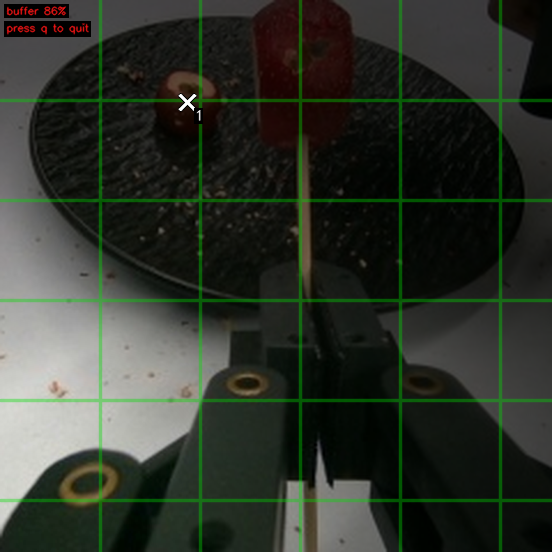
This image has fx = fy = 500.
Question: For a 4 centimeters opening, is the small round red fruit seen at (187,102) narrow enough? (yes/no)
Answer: Yes

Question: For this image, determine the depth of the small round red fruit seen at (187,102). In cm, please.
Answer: The distance from the camera to the small round red fruit seen at (187,102) is 21.5 centimeters.

